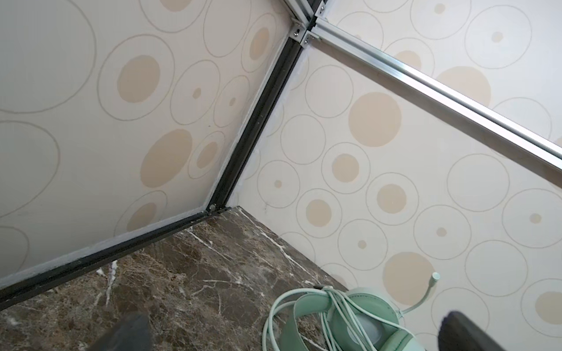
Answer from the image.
1. How much distance lies between pixel (347,259) and pixel (266,265), point to point? I need it in centimeters. Just the number.
19.6
2. distance from camera to pixel (490,167)? I need it in centimeters. Just the number.
54.0
3. From the camera, how far is pixel (266,265)? I need it in centimeters. Just the number.
56.2
4. Are the camera and pixel (353,268) separated by more than 40 centimetres? Answer yes or no.
yes
5. If I'm looking through this camera, how far away is pixel (110,41)? I need it in centimeters. Just the number.
30.1
6. Depth check: which is nearer the camera, pixel (19,321) or pixel (309,22)?
pixel (19,321)
7. Pixel (309,22) and pixel (490,167): distance? I need it in centimeters. Just the number.
43.8
